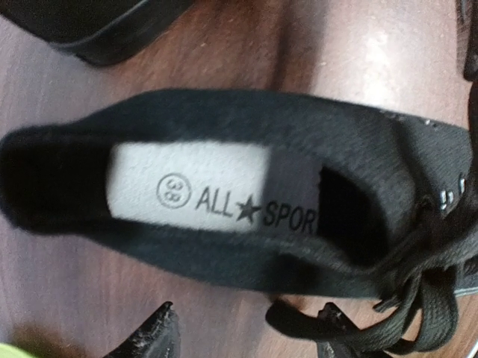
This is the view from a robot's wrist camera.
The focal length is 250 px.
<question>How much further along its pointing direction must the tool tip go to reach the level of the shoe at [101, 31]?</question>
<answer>About 2.7 cm, forward only.</answer>
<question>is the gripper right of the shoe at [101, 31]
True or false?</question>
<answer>True.</answer>
